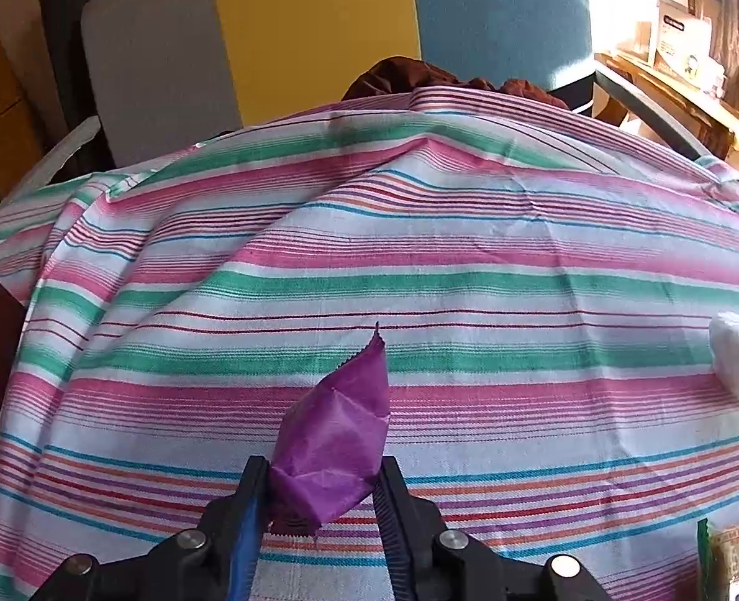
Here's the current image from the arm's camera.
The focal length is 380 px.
The picture puts the striped cloth at pixel x=454, y=279 at a depth of 19.0 centimetres.
The z-distance from the camera to the purple packet at pixel x=336, y=441 is 9.3 centimetres.
In camera coordinates, pixel x=529, y=102 has a depth of 27.8 centimetres.
Measured from the camera, pixel x=25, y=229 is 29.7 centimetres away.
The depth of pixel x=158, y=199 is 26.5 centimetres.
The distance from the camera to pixel x=313, y=373 comes out to 15.7 centimetres.
Looking at pixel x=315, y=409 and pixel x=201, y=217, what sits nearer the lens is pixel x=315, y=409.
